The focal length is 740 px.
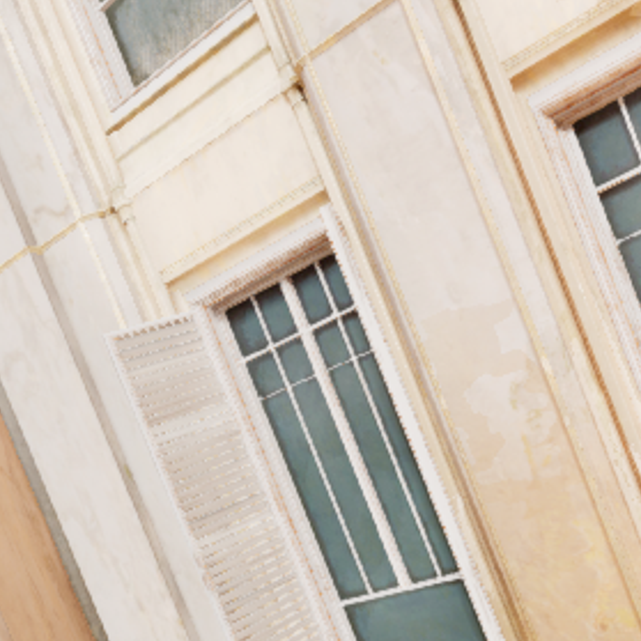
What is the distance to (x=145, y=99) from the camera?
4494 millimetres

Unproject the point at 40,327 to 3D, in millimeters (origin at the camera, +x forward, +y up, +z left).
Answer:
(4646, -82, 1664)

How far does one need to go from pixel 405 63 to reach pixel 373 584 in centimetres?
282

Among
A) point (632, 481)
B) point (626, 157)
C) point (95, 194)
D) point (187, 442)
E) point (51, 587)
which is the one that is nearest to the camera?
point (632, 481)

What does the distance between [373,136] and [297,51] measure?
576 mm

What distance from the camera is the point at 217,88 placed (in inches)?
167

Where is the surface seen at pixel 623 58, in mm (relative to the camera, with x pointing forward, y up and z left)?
(3166, 1071, -1281)

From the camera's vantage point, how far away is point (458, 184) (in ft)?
10.9

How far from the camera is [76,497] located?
465cm

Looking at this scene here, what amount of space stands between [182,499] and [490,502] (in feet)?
5.83

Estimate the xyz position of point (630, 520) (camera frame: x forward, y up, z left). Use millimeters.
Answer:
(3044, -887, -1375)

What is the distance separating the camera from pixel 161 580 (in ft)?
14.2

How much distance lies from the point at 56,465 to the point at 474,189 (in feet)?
10.2

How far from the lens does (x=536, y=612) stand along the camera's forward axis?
128 inches

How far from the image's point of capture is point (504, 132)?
340cm

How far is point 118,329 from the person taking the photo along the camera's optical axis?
4473 mm

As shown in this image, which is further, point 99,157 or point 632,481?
point 99,157

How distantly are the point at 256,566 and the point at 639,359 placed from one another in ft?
8.06

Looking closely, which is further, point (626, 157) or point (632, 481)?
point (626, 157)

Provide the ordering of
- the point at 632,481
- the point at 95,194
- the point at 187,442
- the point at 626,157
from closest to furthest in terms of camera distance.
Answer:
1. the point at 632,481
2. the point at 626,157
3. the point at 187,442
4. the point at 95,194

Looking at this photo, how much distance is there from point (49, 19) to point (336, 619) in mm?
3891

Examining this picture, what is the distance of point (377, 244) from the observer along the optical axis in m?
3.54

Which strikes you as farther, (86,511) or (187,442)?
(86,511)
